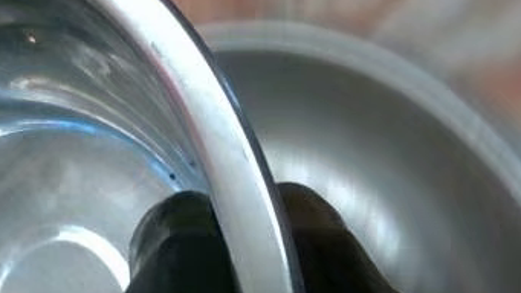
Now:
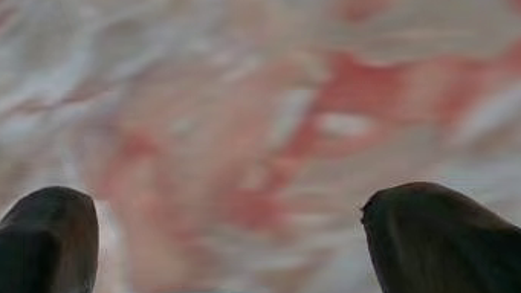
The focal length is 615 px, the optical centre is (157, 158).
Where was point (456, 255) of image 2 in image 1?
on the gripper
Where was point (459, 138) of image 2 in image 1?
out of view
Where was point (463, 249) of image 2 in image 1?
on the gripper
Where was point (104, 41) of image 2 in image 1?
out of view
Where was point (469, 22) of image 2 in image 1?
out of view
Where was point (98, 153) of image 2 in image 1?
out of view
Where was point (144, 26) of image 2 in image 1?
out of view
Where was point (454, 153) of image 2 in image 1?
out of view
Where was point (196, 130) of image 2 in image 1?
out of view
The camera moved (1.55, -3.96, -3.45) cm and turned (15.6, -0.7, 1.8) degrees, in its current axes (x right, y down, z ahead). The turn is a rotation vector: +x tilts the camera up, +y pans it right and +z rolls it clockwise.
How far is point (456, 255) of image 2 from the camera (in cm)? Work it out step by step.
In image 1: it moves with the camera, so can't triangulate
Depth ≈ 7.4 cm
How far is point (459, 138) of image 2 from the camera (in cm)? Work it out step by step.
In image 1: out of view, so can't triangulate
Depth ≈ 21.6 cm
